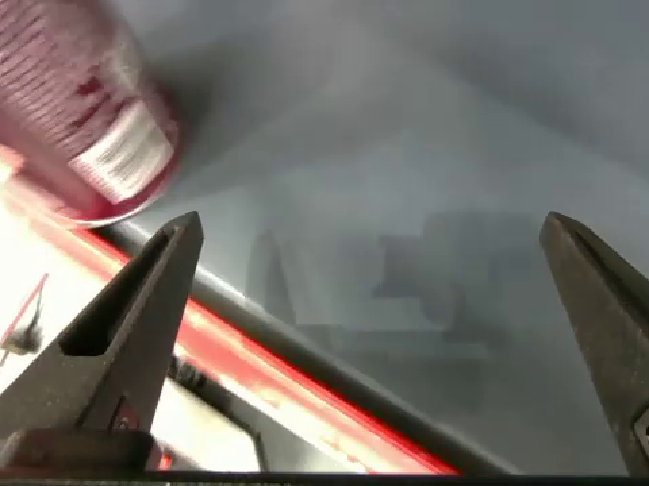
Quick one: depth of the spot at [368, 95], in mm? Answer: 195 mm
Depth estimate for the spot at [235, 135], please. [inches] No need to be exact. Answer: 7 in
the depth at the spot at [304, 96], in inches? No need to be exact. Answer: 8 in
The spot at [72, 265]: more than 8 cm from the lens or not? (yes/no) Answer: yes
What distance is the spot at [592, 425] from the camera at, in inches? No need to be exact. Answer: 6 in
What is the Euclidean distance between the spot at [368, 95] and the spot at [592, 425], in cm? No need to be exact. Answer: 16 cm
